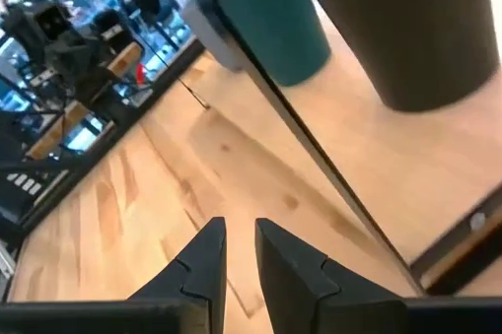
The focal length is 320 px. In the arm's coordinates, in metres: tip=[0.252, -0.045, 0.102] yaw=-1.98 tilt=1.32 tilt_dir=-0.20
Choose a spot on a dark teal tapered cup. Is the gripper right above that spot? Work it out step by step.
Dark teal tapered cup: pixel (276, 24)
Spot straight below the gripper: (343, 315)
Offset right in the picture ≈ 0.039 m (as if seen from straight overhead; perspective puts the point's pixel left of the landing spot)
Offset up in the picture ≈ 0.184 m
Picture right, in the arm's axes = (cos(yaw), sin(yaw)) = (cos(-1.98), sin(-1.98)) = (-0.398, -0.917)
Picture up, in the arm's axes = (-sin(yaw), cos(yaw)) = (0.917, -0.398)
Move = offset right · picture right + offset up · picture up = 0.039 · (-0.398, -0.917) + 0.184 · (0.917, -0.398) = (0.153, -0.109) m
New position = tip + move = (0.252, -0.045) + (0.153, -0.109) = (0.405, -0.154) m
Distance to move = √(0.153² + (-0.109)²) = 0.188 m
Lined up (within 0.02 m)? 0.188 ≥ 0.02, so no
